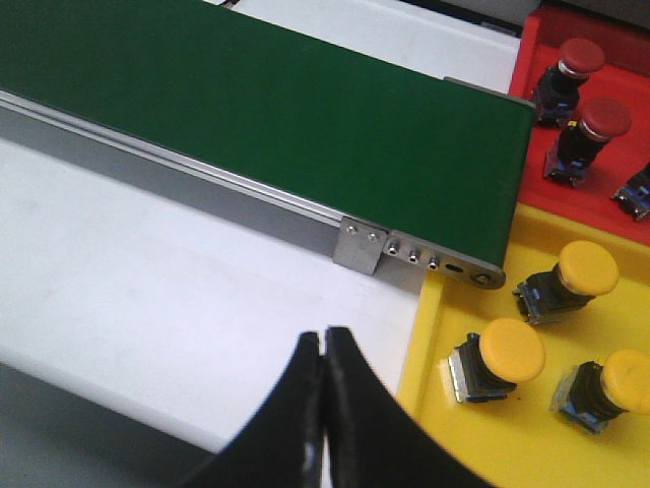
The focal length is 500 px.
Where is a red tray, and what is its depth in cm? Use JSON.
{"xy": [624, 78], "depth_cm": 52.0}
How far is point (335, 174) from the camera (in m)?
0.351
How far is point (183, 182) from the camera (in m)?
0.420
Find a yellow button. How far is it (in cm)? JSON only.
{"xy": [511, 346], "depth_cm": 29.3}
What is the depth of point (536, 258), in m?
0.410
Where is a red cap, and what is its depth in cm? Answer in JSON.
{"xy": [581, 55], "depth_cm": 42.0}
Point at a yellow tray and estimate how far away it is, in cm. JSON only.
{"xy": [518, 442], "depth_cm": 33.9}
